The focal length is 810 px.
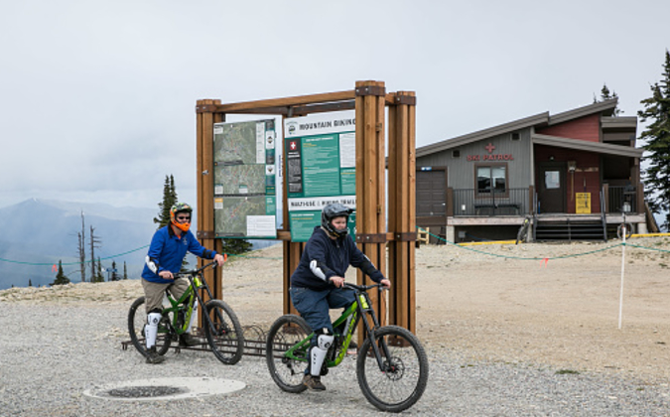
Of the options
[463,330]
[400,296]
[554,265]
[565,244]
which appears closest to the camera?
[400,296]

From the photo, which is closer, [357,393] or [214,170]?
[357,393]

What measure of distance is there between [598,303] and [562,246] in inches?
455

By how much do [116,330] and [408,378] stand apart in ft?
24.3

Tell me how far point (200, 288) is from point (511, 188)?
1019 inches

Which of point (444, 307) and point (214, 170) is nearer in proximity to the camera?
point (214, 170)

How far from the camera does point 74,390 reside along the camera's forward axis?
768 cm

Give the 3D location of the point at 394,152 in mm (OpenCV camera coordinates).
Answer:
(760, -715, 10276)

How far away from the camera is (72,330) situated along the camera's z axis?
12983 mm

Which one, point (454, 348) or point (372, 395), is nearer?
point (372, 395)

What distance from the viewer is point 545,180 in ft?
115

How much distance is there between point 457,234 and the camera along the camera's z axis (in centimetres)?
3399

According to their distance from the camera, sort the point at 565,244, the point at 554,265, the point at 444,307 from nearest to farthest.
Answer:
the point at 444,307
the point at 554,265
the point at 565,244

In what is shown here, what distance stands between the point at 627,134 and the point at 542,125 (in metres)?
4.41

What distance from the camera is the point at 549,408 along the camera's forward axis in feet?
22.2

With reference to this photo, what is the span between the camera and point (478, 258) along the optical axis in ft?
83.9

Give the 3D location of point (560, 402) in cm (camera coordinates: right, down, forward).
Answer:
(198, 170, 700)

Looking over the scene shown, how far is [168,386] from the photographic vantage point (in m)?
7.88

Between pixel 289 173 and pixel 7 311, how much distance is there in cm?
869

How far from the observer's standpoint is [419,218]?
34.2m

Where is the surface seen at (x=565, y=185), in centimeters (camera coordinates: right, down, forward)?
(1001, -102, 3484)

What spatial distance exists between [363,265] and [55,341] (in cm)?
612

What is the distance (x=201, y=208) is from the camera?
11608 millimetres
